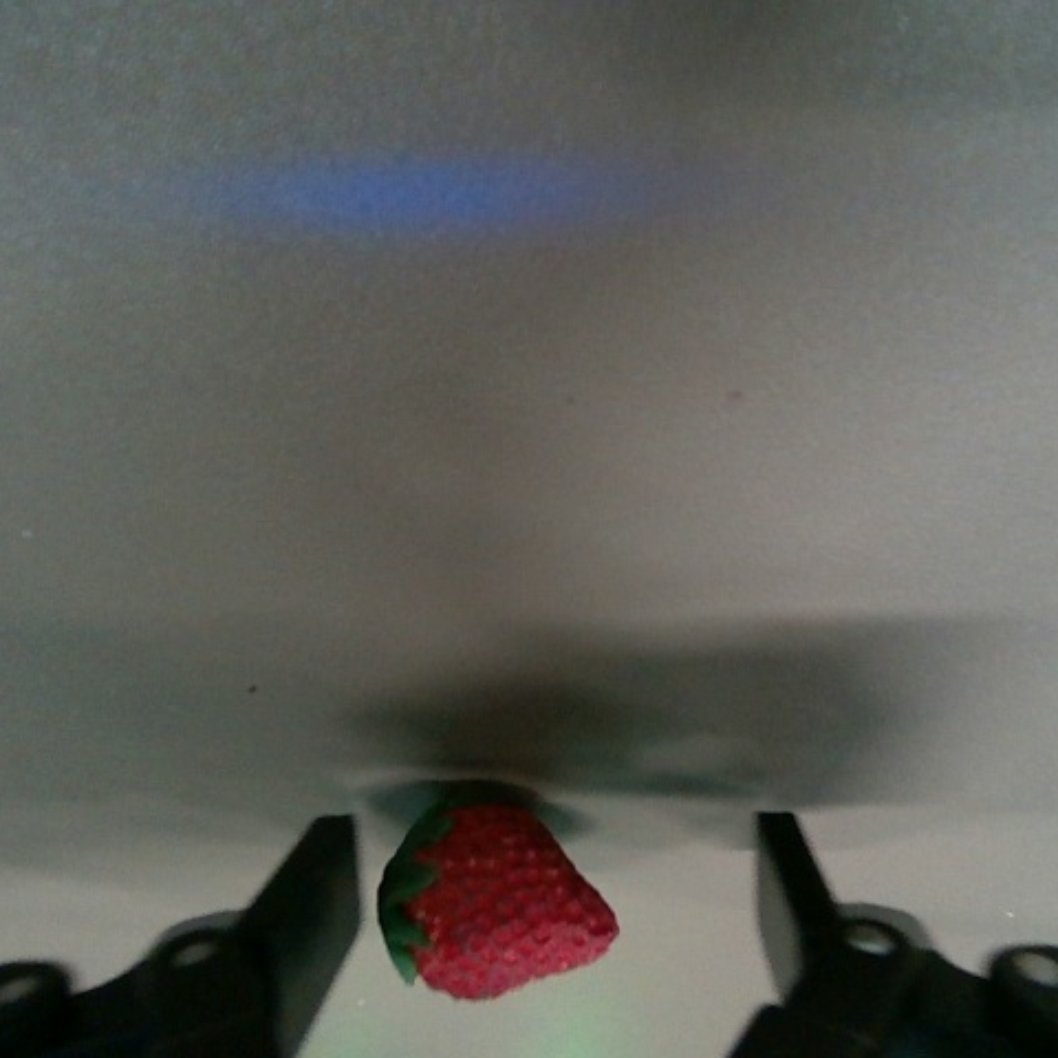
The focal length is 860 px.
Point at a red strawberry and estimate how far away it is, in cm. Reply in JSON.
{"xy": [488, 909], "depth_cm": 13.8}
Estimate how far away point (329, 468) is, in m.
0.109
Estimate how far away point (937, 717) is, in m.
0.141
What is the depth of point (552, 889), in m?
0.143
